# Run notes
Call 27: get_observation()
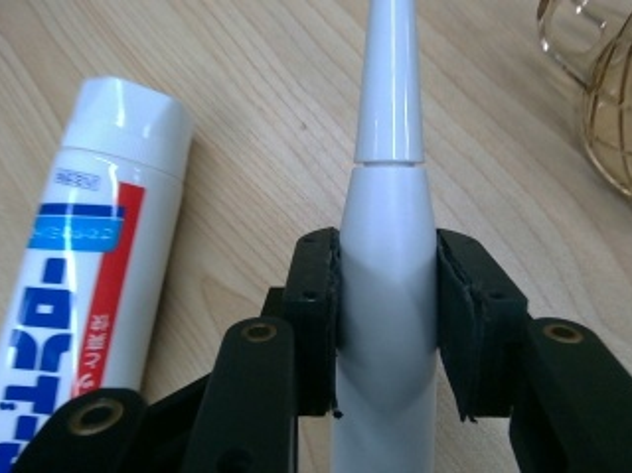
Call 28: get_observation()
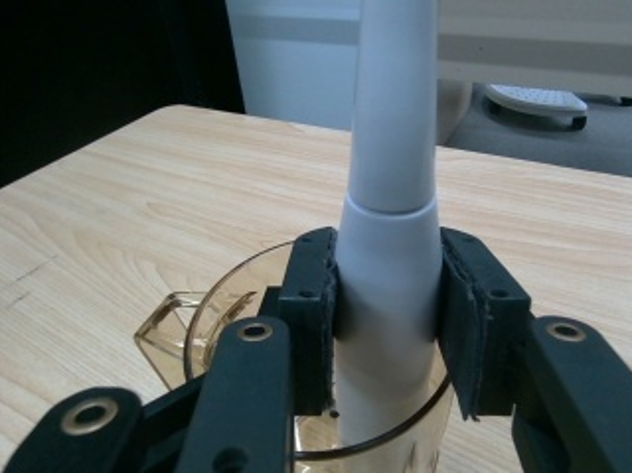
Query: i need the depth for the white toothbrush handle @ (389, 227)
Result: 82 millimetres.
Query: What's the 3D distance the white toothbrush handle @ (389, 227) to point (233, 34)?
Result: 1613 millimetres.
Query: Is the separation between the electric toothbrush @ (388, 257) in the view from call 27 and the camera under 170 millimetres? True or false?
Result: True.
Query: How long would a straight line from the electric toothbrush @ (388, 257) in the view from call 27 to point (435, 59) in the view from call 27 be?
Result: 110 millimetres.
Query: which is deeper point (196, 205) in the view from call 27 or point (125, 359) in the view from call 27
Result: Point (196, 205) in the view from call 27.
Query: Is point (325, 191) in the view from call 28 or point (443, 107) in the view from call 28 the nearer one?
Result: Point (325, 191) in the view from call 28.
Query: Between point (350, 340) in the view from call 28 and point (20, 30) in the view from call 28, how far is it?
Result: 1388 millimetres.
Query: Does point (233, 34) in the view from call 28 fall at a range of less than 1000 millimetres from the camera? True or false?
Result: False.
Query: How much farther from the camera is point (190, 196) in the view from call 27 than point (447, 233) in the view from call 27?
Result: 70 millimetres.
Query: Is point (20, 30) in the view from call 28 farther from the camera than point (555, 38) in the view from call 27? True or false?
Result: True.
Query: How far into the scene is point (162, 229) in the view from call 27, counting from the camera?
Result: 145 millimetres.
